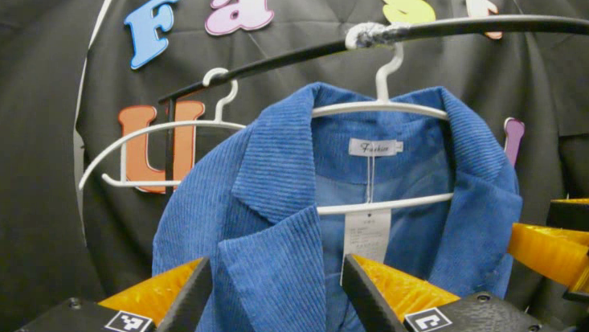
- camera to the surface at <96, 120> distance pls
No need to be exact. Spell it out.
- sixty-five centimetres
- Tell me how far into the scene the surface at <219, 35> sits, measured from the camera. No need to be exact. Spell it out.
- sixty-five centimetres
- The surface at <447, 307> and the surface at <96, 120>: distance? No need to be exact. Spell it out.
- ninety-five centimetres
